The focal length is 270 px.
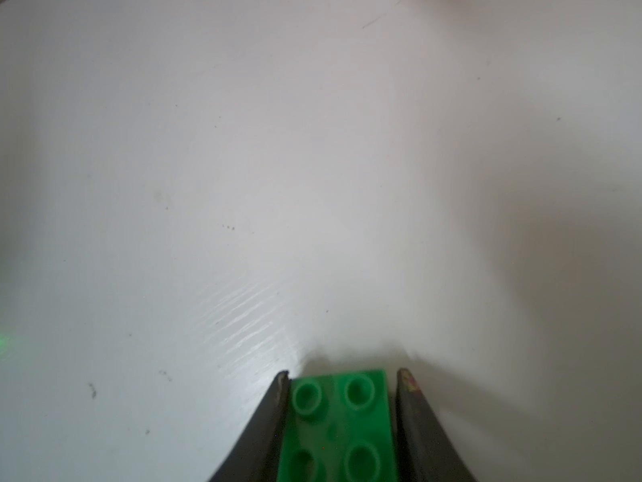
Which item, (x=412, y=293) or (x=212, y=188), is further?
(x=212, y=188)

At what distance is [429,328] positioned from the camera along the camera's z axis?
3.80 inches

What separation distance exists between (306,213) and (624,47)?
0.155 meters

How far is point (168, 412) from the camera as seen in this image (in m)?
0.111

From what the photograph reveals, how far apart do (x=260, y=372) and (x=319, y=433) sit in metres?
0.033

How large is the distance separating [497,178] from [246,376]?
0.124 metres

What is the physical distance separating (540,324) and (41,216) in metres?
0.236

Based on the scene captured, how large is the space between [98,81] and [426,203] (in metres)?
0.208

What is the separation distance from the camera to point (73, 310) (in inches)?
5.26

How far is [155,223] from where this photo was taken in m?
0.136

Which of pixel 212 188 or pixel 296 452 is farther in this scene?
pixel 212 188

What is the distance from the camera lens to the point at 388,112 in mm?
123

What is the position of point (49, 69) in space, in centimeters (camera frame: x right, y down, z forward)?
(-17.9, -10.6, 19.4)

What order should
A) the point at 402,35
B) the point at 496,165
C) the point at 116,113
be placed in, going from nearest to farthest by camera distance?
the point at 496,165
the point at 402,35
the point at 116,113

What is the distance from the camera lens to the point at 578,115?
0.102 meters

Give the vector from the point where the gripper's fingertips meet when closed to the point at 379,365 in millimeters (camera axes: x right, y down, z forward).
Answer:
(13, -7, 2)

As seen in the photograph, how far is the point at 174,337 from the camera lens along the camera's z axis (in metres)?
0.119

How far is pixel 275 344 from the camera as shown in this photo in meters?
0.109

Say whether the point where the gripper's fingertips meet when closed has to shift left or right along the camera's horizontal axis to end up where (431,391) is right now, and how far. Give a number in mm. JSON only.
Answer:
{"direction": "right", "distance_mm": 30}

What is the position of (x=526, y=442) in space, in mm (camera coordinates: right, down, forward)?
(66, 60, 82)

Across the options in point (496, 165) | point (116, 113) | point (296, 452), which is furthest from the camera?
point (116, 113)

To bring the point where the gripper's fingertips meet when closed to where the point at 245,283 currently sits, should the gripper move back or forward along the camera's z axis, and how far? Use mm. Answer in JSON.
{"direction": "forward", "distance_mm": 22}

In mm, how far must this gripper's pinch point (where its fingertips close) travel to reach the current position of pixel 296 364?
21

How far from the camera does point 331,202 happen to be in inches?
4.63

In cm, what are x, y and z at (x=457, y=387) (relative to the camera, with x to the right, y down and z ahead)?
(4.8, 4.7, 9.0)

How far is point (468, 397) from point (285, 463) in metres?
0.062

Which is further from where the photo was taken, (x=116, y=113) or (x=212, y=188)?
(x=116, y=113)
